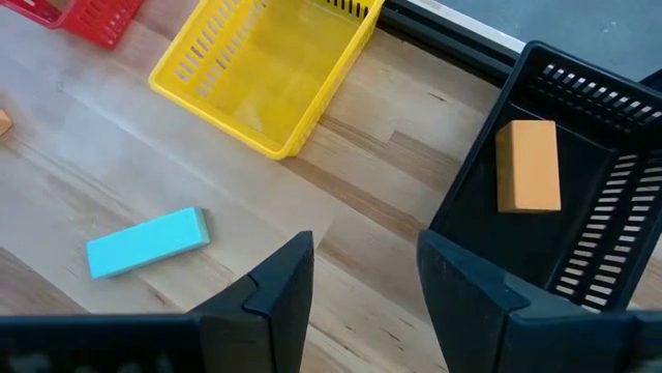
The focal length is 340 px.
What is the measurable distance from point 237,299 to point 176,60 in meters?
0.225

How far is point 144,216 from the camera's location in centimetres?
27.1

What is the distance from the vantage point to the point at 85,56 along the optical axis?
299mm

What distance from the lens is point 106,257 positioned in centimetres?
25.2

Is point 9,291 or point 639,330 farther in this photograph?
point 9,291

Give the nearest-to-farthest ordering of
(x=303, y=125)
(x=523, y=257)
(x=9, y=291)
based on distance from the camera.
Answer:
1. (x=303, y=125)
2. (x=523, y=257)
3. (x=9, y=291)

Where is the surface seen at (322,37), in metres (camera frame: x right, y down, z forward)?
(-0.013, -0.126, 0.281)

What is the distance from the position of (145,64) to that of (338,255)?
23.7 centimetres

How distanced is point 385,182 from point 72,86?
0.946ft

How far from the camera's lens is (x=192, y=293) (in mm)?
258

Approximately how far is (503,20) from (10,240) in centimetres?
44.9

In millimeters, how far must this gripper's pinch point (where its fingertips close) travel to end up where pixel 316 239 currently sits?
152

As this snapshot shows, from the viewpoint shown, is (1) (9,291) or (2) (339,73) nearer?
(2) (339,73)

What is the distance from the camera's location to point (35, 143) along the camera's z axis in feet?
0.948

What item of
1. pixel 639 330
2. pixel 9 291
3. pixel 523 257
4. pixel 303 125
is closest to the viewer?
pixel 639 330

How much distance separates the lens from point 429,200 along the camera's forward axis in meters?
0.255

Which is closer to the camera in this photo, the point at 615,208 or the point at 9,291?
the point at 615,208

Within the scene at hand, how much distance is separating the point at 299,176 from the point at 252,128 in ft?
0.181

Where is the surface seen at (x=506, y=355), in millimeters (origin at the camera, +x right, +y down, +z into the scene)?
(30, 30, 60)

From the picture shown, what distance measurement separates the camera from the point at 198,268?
0.260 m

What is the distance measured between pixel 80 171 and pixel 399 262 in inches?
10.86

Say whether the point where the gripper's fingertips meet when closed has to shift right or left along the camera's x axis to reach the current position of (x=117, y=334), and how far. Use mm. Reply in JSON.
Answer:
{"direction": "left", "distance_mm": 34}

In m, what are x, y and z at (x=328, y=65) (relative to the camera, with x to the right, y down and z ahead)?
(-0.008, -0.101, 0.276)

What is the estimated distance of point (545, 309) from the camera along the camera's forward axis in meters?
0.059

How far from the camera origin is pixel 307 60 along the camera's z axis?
279 mm

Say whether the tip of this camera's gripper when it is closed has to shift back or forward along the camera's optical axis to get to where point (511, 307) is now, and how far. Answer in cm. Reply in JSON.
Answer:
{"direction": "back", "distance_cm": 4.9}

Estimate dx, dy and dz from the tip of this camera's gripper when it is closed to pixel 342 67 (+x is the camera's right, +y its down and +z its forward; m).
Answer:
(-0.007, -0.099, 0.116)
